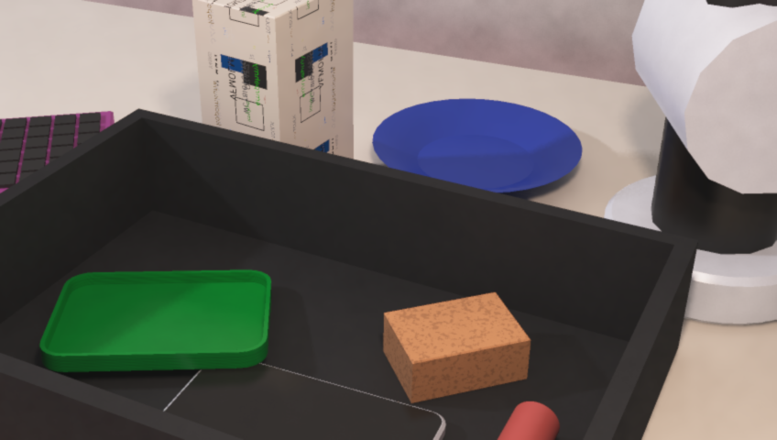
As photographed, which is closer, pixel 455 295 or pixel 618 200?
pixel 455 295

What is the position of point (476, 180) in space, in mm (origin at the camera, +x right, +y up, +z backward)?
(66, 30, -807)

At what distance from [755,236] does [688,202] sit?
4.6cm

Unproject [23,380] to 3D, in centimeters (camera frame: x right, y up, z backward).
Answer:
(-16.5, -7.2, -48.5)

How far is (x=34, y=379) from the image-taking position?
0.486 meters

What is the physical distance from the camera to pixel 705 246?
66.5 cm

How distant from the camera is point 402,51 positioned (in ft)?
3.398

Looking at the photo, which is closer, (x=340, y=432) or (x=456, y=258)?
(x=340, y=432)

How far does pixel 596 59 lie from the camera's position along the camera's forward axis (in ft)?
3.446

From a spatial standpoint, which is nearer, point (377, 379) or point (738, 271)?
point (377, 379)

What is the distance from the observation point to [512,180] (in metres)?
0.808

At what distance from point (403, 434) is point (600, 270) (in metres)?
0.156

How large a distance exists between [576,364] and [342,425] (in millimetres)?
147

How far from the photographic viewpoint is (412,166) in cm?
81.7

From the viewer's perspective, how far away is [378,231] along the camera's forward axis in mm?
679

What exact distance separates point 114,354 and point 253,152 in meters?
0.171

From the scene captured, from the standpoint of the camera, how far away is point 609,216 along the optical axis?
27.72 inches
